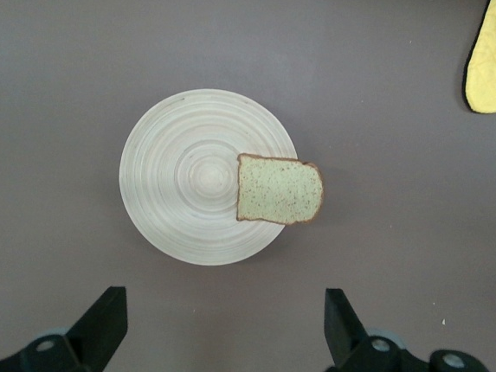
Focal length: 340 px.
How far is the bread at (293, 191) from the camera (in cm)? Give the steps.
Physical span ≈ 13.8 cm
Opposite edges: (239, 186), (323, 194)
Span in the image = √((323 − 239)² + (194 − 186)²) = 84 px
Distance = focal length × physical span / span in the image = 340 × 13.8 / 84 = 55.9 cm
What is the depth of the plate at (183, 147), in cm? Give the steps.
Physical span ≈ 29.5 cm
Opposite edges: (189, 262), (221, 90)
Span in the image = √((221 − 189)² + (262 − 90)²) = 175 px
Distance = focal length × physical span / span in the image = 340 × 29.5 / 175 = 57.3 cm
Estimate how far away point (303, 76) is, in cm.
57.1
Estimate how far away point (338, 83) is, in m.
0.574
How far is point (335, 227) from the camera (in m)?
0.611
